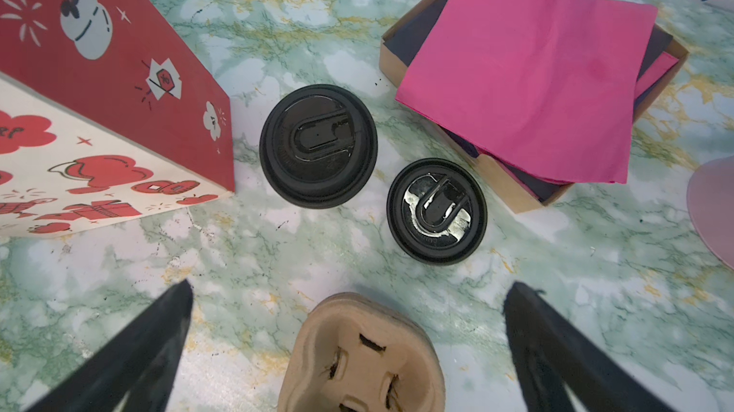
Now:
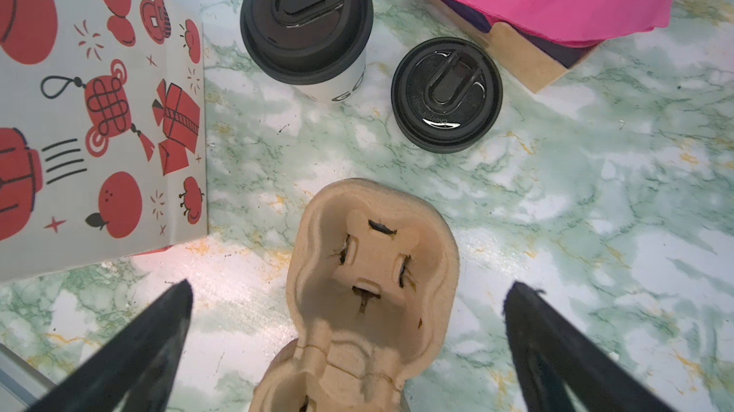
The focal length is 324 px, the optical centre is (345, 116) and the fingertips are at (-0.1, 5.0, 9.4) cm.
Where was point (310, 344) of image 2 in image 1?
out of view
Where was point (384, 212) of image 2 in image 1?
[376, 334]
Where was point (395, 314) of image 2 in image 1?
out of view
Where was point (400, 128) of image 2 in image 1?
[393, 238]
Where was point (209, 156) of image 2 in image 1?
[207, 246]
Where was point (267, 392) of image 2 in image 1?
out of view
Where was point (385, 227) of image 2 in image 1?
[375, 344]
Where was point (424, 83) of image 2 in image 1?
[417, 203]
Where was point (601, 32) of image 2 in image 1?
[572, 175]
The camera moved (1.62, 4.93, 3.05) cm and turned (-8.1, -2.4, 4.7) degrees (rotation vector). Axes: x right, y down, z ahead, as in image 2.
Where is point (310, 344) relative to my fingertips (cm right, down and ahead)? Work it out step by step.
Same point in image 1: out of view, so can't triangulate
Estimated depth ≈ 20.9 cm
Right of the camera ≈ -2.4 cm
Down from the camera ≈ 13.9 cm
Offset = (right, down, depth) - fingertips = (-2.4, 13.9, 20.9) - (-0.1, 5.0, 9.4) = (-2.3, 8.9, 11.5) cm
Between the fingers? no
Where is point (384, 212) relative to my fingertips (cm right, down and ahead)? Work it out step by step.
Same point in image 1: (376, 334)
Lens distortion: small, but non-square pixels can throw off triangulation
Estimated depth ≈ 21.2 cm
Right of the camera ≈ 2.5 cm
Down from the camera ≈ 5.9 cm
Offset = (right, down, depth) - fingertips = (2.5, 5.9, 21.2) - (-0.1, 5.0, 9.4) = (2.6, 0.9, 11.8) cm
Between the fingers? no
